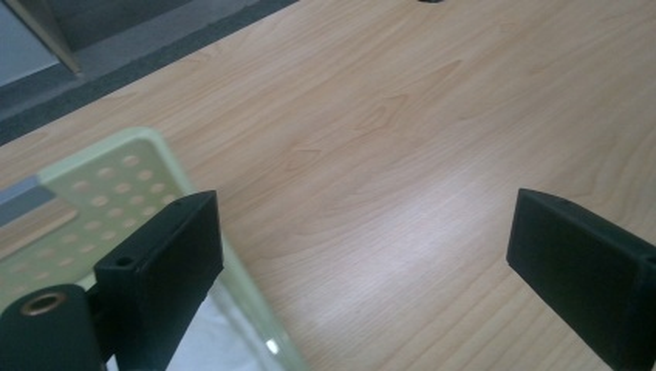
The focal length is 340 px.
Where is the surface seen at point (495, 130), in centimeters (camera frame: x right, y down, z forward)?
(14.1, -4.7, 28.2)

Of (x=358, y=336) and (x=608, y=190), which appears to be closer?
(x=358, y=336)

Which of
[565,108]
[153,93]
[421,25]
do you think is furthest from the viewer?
[421,25]

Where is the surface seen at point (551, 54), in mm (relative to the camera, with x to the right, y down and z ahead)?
(216, -127, 323)

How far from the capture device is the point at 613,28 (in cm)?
33.6

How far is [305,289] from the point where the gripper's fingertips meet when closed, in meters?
0.132

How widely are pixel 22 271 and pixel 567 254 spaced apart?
0.912ft

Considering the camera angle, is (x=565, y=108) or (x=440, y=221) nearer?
(x=440, y=221)

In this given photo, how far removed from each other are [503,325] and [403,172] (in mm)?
125

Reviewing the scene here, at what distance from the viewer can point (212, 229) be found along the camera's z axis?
0.088 meters

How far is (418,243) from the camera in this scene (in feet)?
0.780

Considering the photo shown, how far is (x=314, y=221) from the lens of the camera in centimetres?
25.0

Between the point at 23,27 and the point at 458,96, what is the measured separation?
138.5 cm

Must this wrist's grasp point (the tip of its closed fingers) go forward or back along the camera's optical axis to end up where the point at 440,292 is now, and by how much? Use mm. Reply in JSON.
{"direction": "forward", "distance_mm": 107}

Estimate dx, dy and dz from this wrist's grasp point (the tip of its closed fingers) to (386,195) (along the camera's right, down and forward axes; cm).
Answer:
(3.4, 0.0, 14.4)

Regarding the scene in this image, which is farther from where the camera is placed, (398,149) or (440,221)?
(398,149)

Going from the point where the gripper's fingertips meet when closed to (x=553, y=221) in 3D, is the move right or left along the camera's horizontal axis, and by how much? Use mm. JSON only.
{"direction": "right", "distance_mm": 43}

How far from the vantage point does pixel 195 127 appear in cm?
30.2

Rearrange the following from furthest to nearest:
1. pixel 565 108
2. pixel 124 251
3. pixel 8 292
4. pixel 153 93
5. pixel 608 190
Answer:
pixel 153 93
pixel 565 108
pixel 608 190
pixel 8 292
pixel 124 251

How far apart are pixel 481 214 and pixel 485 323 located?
0.077 m

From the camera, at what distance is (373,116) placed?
0.973ft

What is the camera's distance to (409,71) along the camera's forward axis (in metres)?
0.322

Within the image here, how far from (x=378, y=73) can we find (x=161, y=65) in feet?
3.853

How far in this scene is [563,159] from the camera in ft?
0.869

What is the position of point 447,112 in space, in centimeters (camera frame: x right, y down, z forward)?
(10.5, -6.5, 29.5)

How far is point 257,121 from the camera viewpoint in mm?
301
